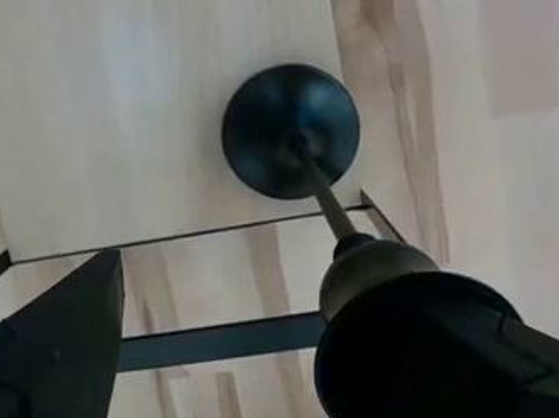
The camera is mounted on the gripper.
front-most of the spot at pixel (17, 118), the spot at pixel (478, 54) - the spot at pixel (17, 118)
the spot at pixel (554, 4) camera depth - 13 inches
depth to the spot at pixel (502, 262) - 14 inches
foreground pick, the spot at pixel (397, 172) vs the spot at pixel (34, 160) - the spot at pixel (34, 160)
